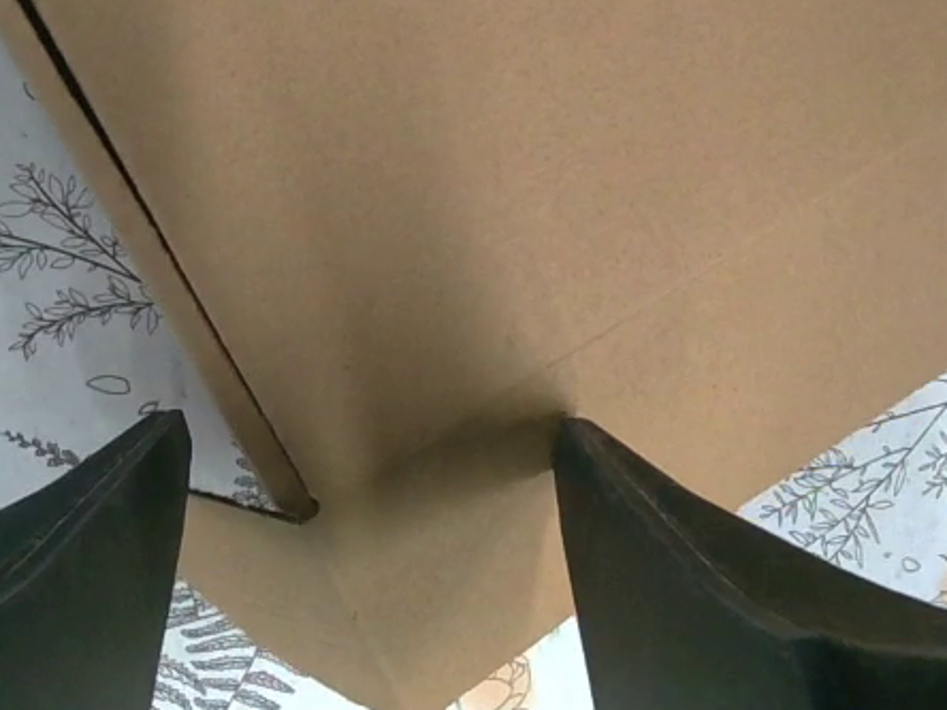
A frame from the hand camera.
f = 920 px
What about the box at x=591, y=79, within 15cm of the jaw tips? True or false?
True

